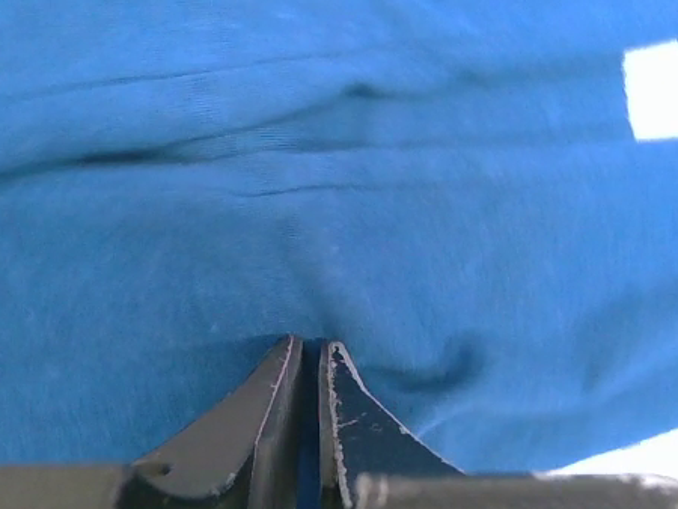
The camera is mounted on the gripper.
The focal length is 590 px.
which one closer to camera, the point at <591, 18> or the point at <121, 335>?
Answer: point at <121, 335>
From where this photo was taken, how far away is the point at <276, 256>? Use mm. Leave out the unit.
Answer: 136
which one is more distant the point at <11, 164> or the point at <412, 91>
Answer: point at <412, 91>
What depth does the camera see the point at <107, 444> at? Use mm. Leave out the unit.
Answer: 131
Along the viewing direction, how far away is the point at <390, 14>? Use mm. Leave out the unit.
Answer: 141
